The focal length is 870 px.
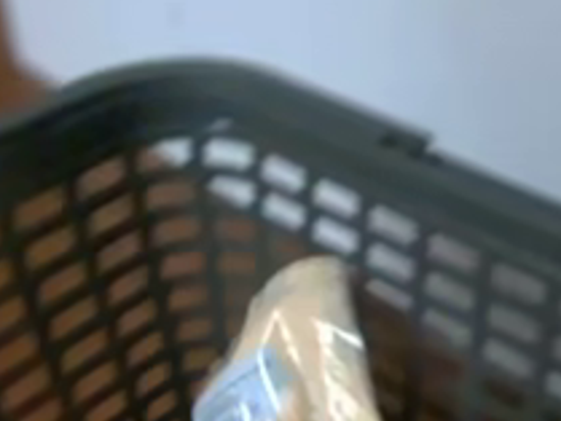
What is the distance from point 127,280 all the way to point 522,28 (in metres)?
0.268

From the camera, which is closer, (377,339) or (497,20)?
(377,339)

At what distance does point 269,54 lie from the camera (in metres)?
0.733

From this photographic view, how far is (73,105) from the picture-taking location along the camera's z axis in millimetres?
453

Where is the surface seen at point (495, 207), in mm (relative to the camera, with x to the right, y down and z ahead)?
(93, -1, 369)

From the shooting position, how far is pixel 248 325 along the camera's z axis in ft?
1.412

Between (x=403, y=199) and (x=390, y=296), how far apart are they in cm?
6.0

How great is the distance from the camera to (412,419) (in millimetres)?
466

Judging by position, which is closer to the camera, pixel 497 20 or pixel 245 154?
pixel 245 154

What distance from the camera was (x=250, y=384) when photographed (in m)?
0.411

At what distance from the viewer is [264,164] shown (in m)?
0.461

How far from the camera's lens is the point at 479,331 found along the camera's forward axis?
0.403 meters

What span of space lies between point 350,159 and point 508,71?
17.0cm

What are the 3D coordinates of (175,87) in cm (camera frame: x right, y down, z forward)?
(-5.0, -6.3, 46.6)

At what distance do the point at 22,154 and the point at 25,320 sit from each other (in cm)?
8.4

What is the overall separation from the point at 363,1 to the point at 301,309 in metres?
0.294

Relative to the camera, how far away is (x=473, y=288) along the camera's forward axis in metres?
0.396

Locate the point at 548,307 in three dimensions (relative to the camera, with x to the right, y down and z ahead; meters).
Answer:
(0.117, 0.042, 0.366)

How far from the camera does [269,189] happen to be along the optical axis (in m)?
0.462

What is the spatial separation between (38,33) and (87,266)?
64.5 centimetres
